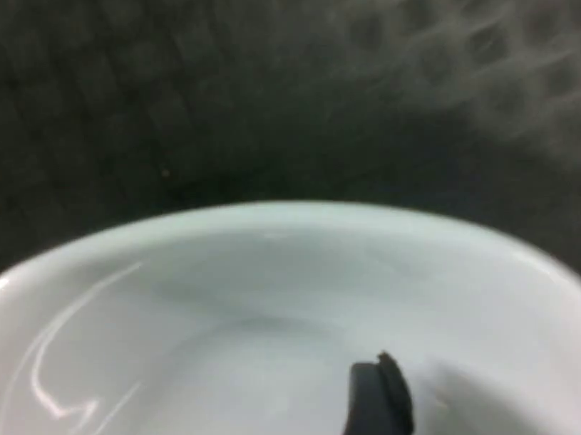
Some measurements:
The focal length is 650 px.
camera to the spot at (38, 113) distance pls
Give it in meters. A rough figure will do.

0.13

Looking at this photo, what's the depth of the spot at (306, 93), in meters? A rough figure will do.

0.13

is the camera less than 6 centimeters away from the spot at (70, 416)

nope

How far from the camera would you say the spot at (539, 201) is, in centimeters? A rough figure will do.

13

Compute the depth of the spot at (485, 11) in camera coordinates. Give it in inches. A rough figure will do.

5

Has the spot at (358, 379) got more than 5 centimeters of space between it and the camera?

yep

